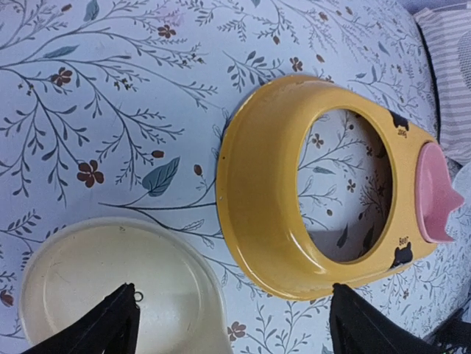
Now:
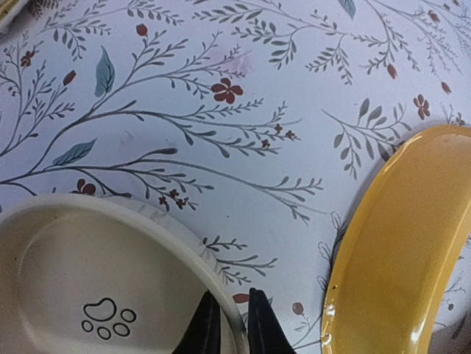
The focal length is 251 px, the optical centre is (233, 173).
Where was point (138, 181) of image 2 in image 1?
[102, 71]
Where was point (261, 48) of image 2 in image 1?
[192, 13]
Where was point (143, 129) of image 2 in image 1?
[111, 43]
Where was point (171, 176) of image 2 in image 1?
[124, 71]
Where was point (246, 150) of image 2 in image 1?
[172, 64]
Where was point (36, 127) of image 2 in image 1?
[34, 34]
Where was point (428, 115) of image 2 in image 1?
[301, 70]
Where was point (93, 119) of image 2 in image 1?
[80, 33]
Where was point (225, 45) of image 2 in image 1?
[170, 7]
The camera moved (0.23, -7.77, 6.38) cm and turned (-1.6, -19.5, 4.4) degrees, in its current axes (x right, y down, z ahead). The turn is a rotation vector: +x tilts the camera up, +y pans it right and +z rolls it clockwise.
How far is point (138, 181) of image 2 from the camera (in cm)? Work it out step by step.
Match in image 1: (102, 71)
Lens distortion: too large to triangulate
Estimated depth ≈ 11.5 cm
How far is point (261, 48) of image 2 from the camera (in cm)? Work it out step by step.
Match in image 1: (192, 13)
Lens distortion: too large to triangulate
Estimated depth ≈ 12.5 cm
